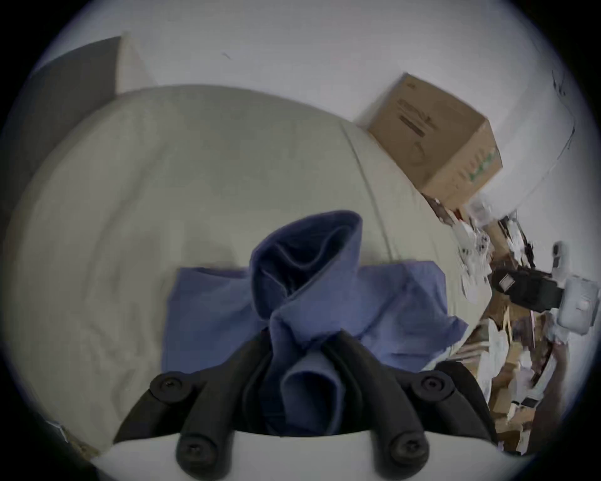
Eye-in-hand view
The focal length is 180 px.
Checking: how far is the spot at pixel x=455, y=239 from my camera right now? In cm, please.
Approximately 61.1 cm.
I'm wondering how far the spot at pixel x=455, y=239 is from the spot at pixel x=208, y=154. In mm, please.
Close to 946 mm.
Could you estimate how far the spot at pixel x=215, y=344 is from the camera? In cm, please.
13.2 cm.
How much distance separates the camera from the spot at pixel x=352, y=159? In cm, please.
It's about 48.2 cm away.
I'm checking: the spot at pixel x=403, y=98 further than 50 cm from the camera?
Yes
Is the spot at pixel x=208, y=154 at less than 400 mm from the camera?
Yes
